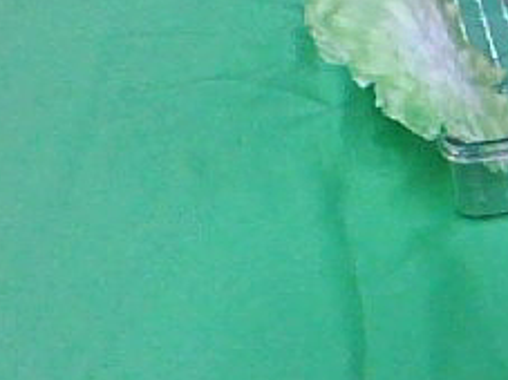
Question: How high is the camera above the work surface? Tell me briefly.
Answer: The lens's height over the work surface is 361 millimetres.

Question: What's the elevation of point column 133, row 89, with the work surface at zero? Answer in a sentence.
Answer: Measured up from the work surface, point column 133, row 89 is at 0 millimetres.

